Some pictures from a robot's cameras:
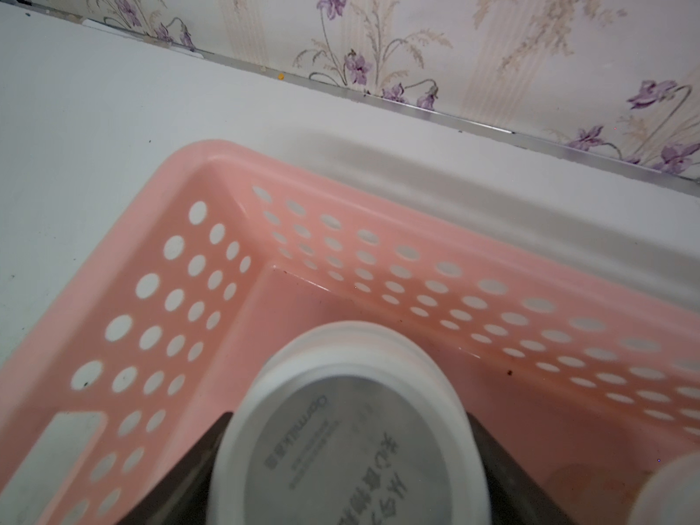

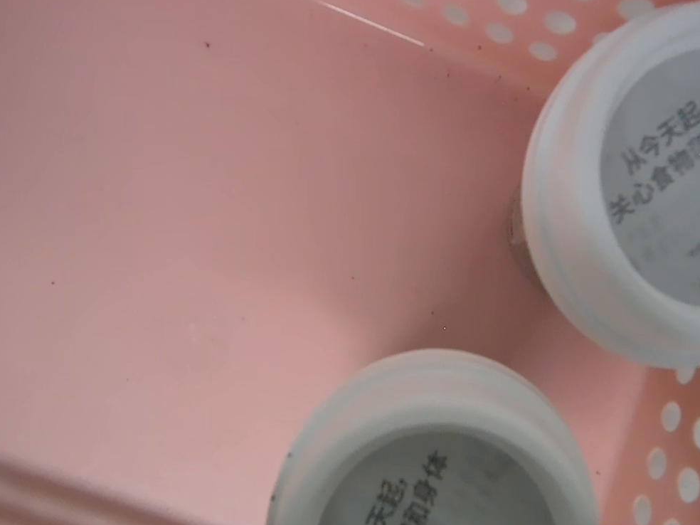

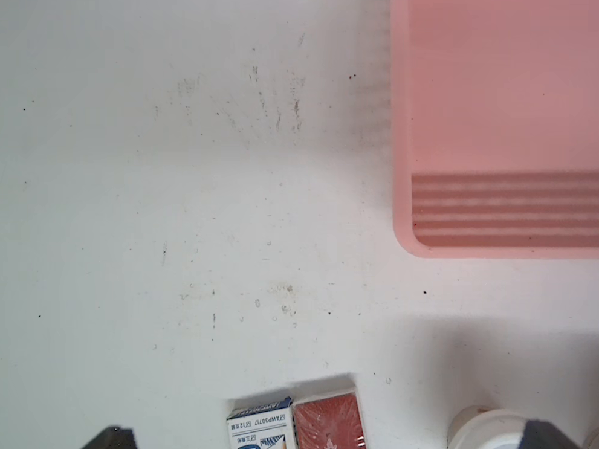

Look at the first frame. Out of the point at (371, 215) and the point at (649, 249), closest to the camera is the point at (371, 215).
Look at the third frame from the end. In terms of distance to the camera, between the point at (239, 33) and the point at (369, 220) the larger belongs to the point at (239, 33).
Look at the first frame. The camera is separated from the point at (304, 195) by 0.107m.
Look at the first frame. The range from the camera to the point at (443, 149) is 0.217m.
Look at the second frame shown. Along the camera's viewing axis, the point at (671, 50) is 0.089m out.
